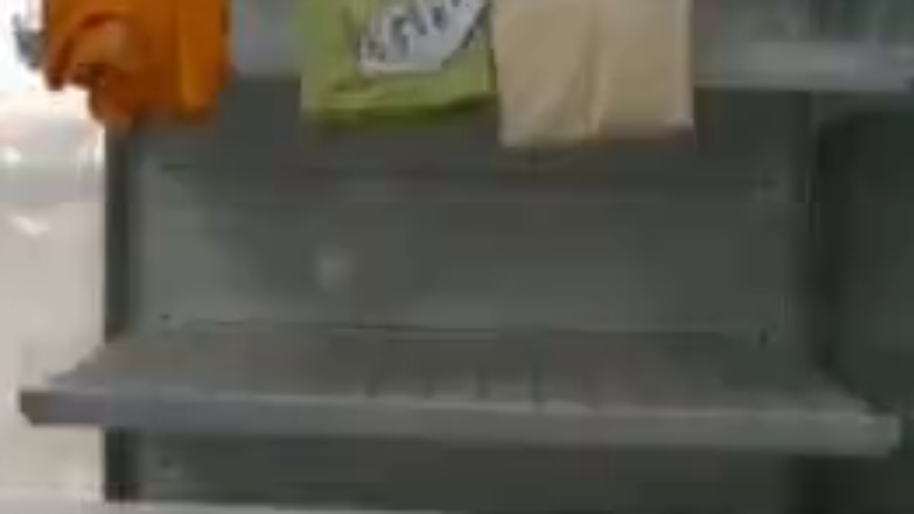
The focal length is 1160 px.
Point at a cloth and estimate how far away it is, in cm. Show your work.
Position in the image: (593, 36)
Edge pixels: (499, 66), (692, 58)
Span in the image = sqrt((692 - 499)^2 + (66 - 58)^2) = 193 px
Real span: about 18.7 cm
Distance from the camera = focal length * real span / span in the image = 1160 * 18.7 / 193 = 112.4 cm
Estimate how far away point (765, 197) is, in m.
1.505
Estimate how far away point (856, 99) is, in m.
1.417
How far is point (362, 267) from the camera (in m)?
1.547
